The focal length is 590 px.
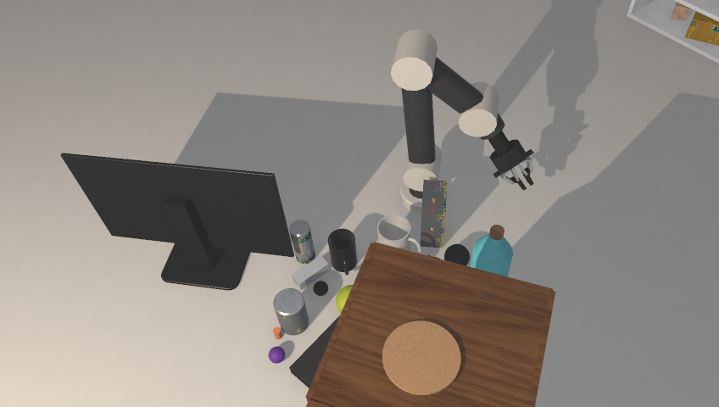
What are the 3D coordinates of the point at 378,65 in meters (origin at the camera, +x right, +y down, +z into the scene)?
(0.069, -0.495, 2.133)

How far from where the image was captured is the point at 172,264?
5.314ft

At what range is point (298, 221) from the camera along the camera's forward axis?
5.030 ft

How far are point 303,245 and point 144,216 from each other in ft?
1.341

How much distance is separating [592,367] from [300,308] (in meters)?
0.695

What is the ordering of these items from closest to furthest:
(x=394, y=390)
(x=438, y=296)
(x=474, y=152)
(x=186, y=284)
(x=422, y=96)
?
(x=394, y=390) < (x=438, y=296) < (x=422, y=96) < (x=186, y=284) < (x=474, y=152)

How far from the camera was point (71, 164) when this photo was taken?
1390 millimetres

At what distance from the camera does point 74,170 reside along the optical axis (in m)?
1.409

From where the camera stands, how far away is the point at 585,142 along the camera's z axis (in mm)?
1838

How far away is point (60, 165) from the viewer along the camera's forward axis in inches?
74.79

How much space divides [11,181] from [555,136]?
1.716 m

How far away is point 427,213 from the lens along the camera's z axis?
1508mm

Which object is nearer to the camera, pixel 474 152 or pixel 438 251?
pixel 438 251

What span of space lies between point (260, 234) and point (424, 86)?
1.768ft

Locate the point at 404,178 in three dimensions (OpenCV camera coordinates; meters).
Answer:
(0.123, -0.068, 1.610)

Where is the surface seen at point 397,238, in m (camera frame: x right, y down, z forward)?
(0.104, 0.097, 1.631)

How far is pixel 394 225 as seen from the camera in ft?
5.201

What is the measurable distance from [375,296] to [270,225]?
2.179 ft

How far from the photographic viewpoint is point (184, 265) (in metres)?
1.616

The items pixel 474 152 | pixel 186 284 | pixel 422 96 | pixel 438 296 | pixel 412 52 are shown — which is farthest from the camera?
pixel 474 152

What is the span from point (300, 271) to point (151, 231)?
0.406m

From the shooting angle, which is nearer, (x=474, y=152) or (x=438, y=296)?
(x=438, y=296)

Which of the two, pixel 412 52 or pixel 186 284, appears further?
pixel 186 284
